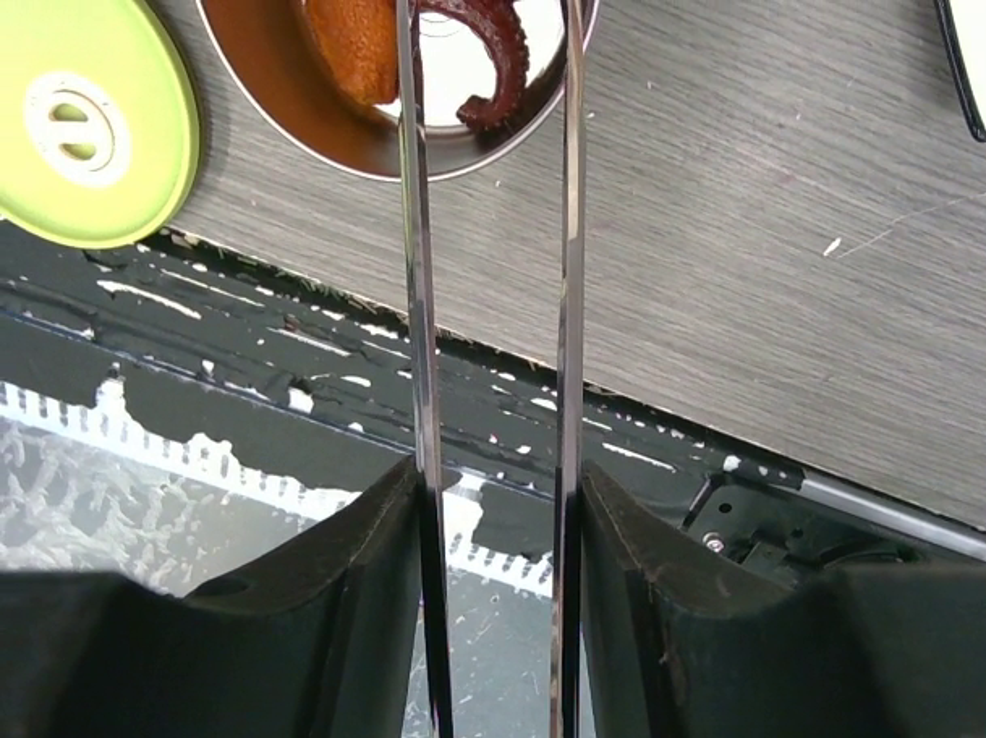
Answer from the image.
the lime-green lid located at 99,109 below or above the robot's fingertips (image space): Above.
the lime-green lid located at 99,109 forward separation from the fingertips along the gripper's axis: 16.3 cm.
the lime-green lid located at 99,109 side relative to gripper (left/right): Left.
